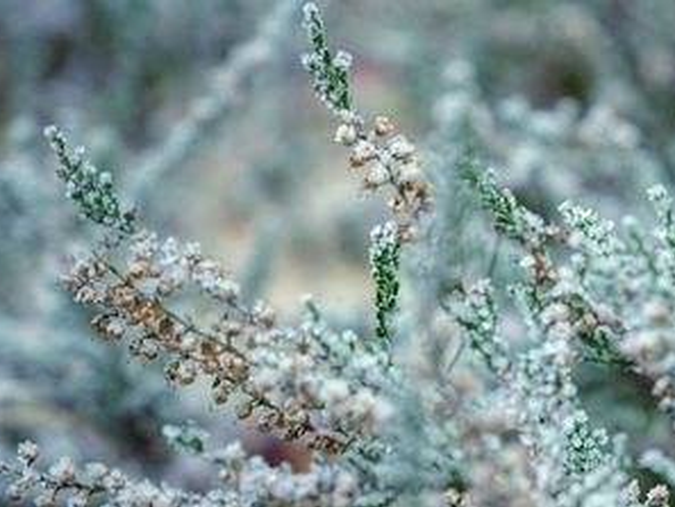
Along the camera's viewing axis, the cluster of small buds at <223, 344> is 30 centimeters out.
